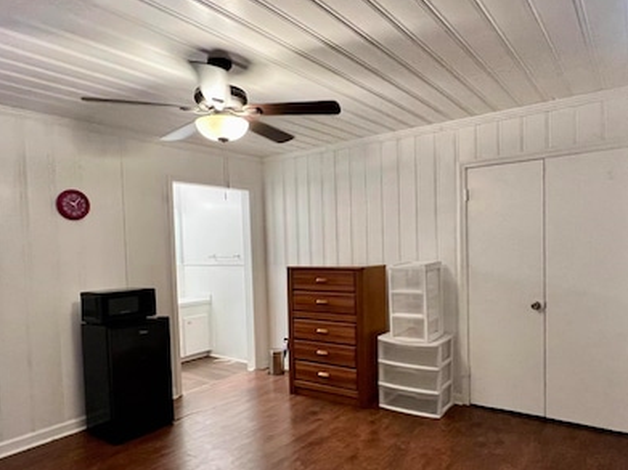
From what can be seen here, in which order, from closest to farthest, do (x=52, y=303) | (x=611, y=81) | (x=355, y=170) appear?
(x=611, y=81) → (x=52, y=303) → (x=355, y=170)

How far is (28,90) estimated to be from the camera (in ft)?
10.0

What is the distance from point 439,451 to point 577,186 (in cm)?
217

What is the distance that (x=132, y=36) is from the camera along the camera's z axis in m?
2.26

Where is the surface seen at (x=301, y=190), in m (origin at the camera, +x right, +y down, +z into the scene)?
(-0.11, -0.48, 4.85)

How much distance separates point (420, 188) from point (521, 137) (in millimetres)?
947

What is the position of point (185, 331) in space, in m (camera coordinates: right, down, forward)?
(-1.55, 1.21, 5.46)

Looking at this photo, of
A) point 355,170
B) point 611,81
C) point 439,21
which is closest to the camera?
point 439,21

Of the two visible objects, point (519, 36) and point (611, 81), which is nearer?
point (519, 36)

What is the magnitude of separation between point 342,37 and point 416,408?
2.89 metres

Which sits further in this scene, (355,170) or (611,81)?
(355,170)

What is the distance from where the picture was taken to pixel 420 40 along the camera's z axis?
7.51ft

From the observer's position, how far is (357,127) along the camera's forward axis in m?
3.93

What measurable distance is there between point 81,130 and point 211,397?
2.59m

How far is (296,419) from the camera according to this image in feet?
11.5

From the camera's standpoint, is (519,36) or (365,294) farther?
(365,294)

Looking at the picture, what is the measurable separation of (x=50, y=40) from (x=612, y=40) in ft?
9.46

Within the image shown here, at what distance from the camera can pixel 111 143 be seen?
3944 millimetres

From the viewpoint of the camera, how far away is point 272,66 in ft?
8.61

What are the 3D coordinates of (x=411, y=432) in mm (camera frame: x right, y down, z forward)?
(752, 1499, 3115)

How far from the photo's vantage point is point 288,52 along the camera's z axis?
7.95 feet

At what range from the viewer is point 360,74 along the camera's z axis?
275 cm

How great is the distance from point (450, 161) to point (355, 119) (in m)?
0.90
